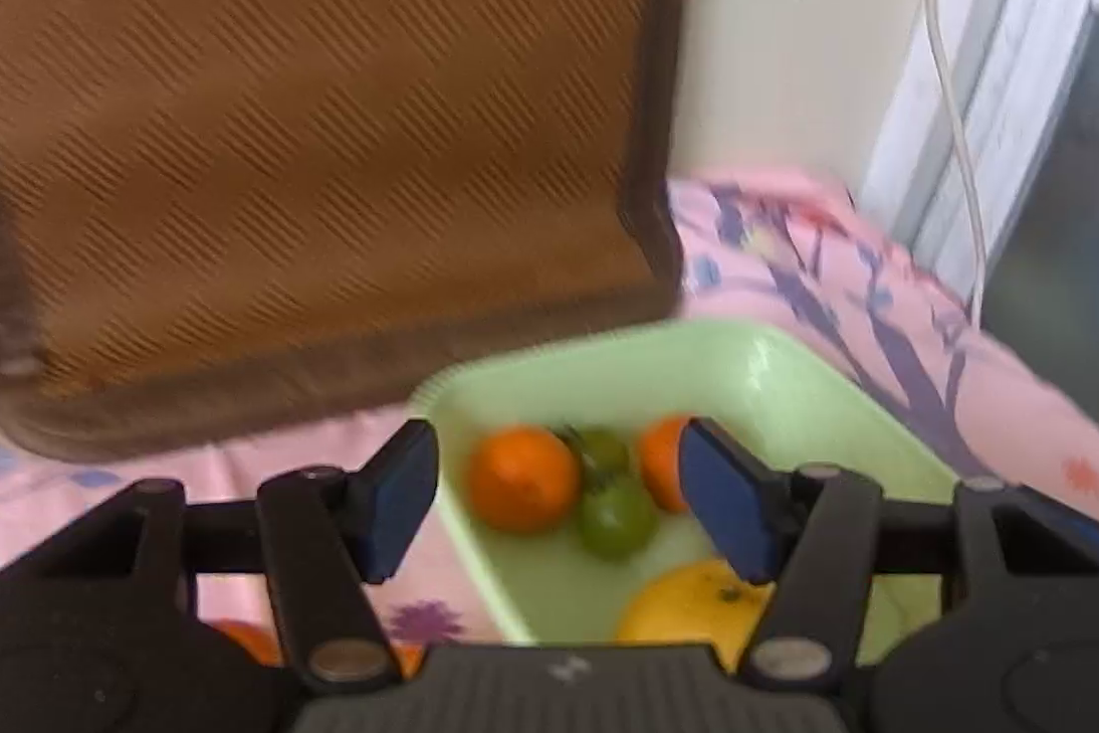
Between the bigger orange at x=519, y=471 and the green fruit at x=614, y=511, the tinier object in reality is the green fruit.
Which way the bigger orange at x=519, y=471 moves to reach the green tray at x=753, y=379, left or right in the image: right.
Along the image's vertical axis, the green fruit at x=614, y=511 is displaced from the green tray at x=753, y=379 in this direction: down.
